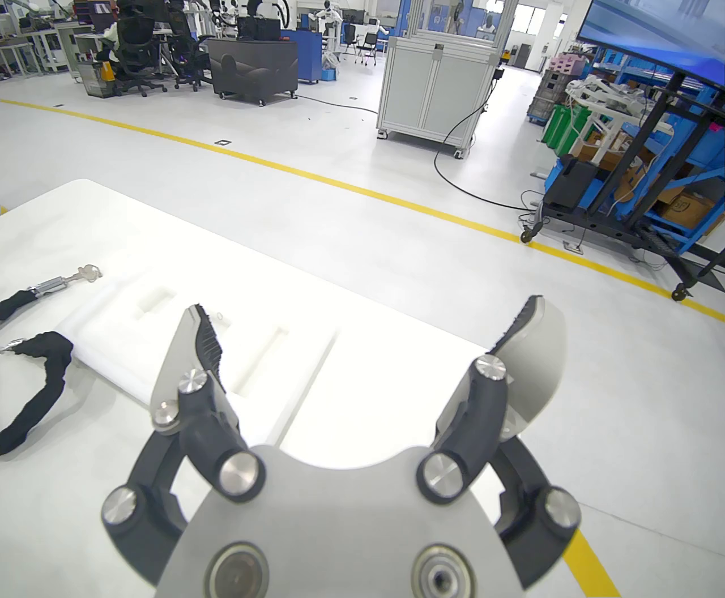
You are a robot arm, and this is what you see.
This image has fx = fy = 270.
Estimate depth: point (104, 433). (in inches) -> 11.3 inches
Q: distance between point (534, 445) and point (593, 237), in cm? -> 170.6 centimeters
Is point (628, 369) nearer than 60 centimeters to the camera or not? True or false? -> false
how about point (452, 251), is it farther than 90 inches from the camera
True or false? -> false
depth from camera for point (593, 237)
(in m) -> 1.789 meters
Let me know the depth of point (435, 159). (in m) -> 2.535 meters
